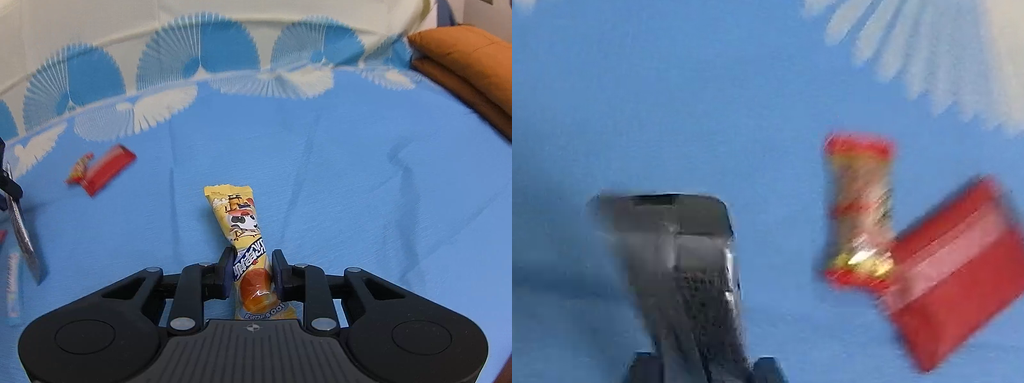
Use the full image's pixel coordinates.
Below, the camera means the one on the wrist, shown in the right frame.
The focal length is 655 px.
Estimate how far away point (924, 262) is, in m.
0.257
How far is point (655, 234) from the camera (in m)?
0.137
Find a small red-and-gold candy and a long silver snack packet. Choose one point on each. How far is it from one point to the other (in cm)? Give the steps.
Small red-and-gold candy: pixel (859, 210), depth ≈ 25.6 cm
Long silver snack packet: pixel (696, 320), depth ≈ 13.8 cm
Gap in the image plane ≈ 6.7 cm
Depth gap = 25.6 - 13.8 = 11.8 cm
Straight-line distance = sqrt(gap in the image plane^2 + depth gap^2) = sqrt(6.7^2 + 11.8^2) = 13.6 cm
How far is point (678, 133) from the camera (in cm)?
26.1
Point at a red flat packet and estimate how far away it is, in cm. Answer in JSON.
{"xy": [960, 285], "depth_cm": 25.8}
